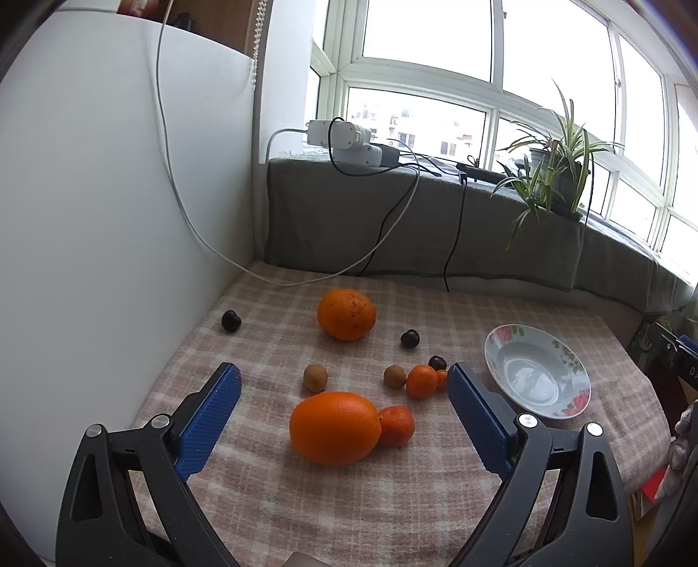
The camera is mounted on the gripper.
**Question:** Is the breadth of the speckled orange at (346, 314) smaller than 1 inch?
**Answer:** No.

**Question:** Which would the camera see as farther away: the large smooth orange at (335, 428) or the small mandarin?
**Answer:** small mandarin

